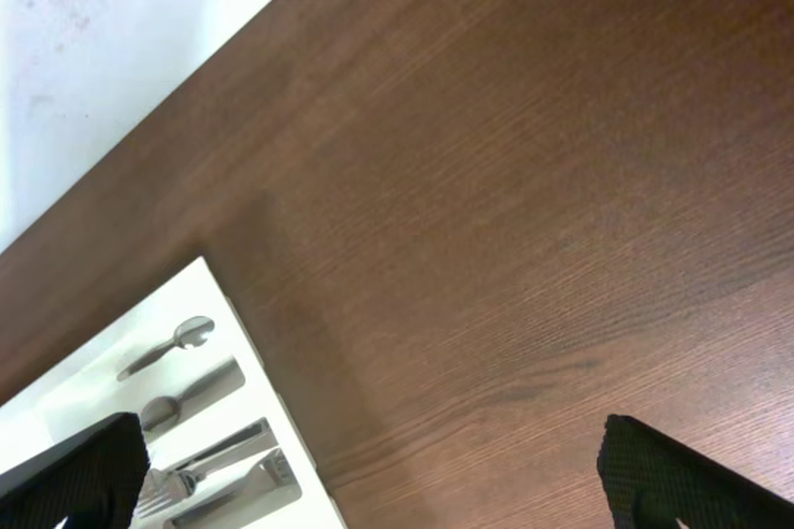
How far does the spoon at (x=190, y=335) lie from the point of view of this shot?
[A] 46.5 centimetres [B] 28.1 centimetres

A

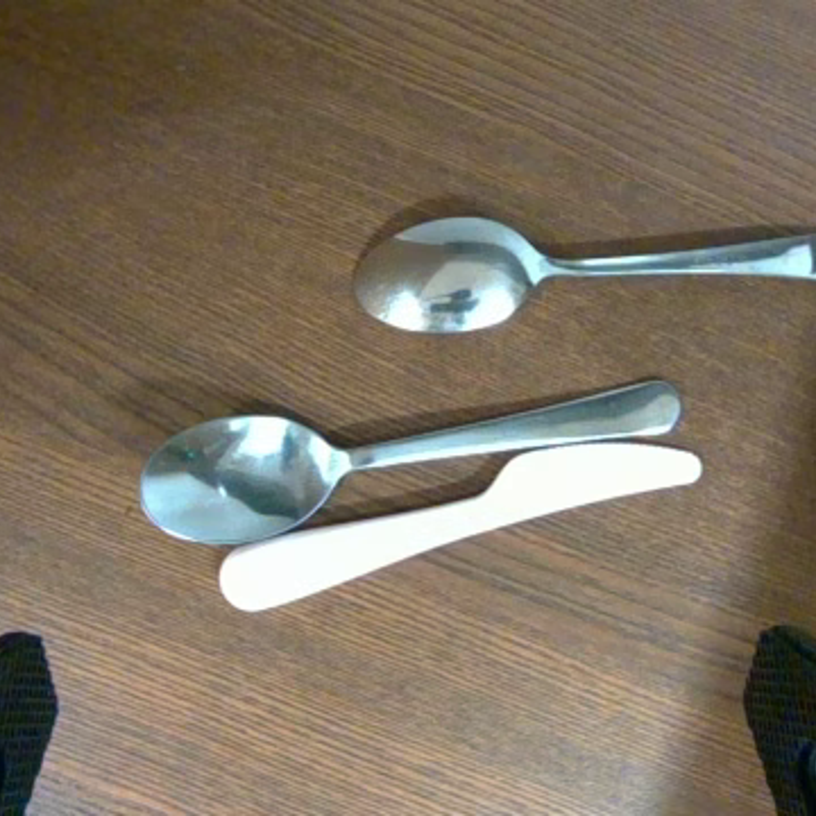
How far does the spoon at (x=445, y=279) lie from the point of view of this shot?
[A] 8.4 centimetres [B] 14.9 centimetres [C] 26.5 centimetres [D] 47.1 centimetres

C

